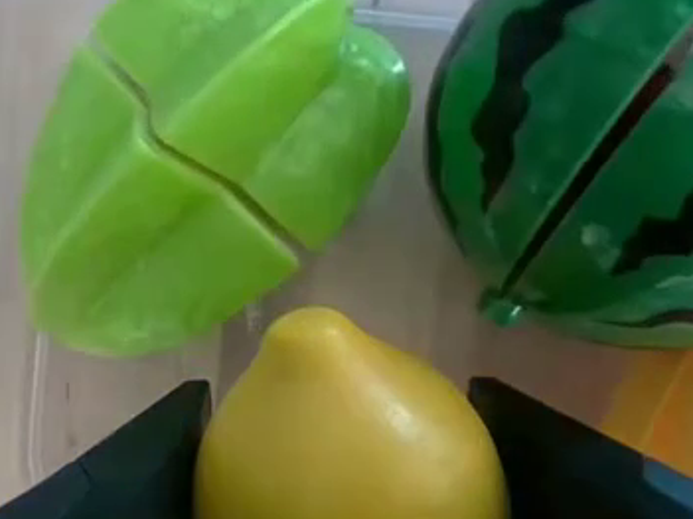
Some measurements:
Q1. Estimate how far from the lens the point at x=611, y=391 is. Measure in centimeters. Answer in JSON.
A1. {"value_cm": 13.8}

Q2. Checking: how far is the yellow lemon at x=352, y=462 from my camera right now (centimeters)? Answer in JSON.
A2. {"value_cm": 7.4}

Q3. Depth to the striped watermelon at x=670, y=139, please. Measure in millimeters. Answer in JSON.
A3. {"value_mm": 84}

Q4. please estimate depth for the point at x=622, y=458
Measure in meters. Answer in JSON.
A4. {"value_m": 0.078}

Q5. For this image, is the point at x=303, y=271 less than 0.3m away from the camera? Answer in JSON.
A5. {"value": true}

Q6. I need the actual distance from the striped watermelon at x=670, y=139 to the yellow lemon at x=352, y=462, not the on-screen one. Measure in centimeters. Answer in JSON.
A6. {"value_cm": 5.6}

